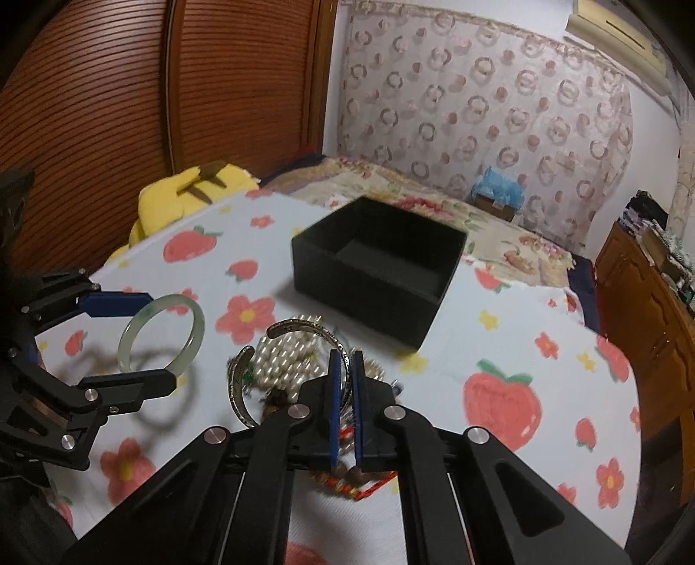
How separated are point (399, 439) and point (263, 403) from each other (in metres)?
0.124

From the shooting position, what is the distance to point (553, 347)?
0.220 meters

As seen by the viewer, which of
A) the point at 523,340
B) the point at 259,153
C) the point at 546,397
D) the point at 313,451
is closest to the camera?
the point at 313,451

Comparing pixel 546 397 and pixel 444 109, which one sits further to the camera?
pixel 444 109

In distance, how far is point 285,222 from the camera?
1.144 feet

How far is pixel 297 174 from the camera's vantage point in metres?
1.069

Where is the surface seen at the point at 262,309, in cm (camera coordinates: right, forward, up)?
(-7.5, 23.2, -1.4)

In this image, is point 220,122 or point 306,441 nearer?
point 306,441

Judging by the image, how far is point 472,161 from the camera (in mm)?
1648

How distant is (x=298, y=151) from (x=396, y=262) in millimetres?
1180

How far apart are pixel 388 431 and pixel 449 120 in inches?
82.42

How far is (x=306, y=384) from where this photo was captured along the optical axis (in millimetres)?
97

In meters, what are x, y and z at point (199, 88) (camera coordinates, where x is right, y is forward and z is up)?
(-0.484, 0.585, 0.678)

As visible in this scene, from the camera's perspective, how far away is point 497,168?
62.16 inches

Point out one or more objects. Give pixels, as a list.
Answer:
- open silver cuff [300,324]

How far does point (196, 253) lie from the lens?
28.7 cm

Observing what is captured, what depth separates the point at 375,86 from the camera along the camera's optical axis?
1.627 metres

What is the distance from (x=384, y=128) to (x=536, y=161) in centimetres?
120.0
